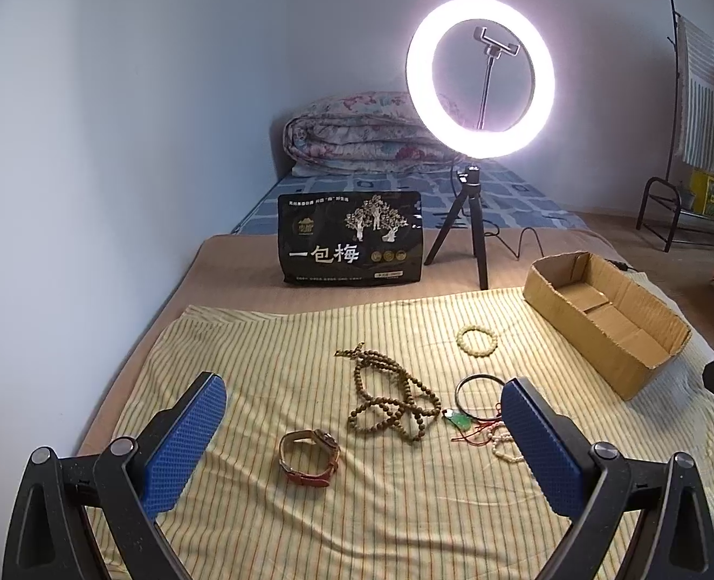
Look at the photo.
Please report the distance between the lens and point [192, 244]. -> I'd say 642 mm.
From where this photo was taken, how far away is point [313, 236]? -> That's 527 mm.
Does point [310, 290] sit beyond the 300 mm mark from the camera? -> Yes
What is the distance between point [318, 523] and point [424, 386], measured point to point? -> About 187 mm, straight-line.
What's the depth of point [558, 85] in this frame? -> 1359 mm.
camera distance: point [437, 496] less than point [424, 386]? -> Yes
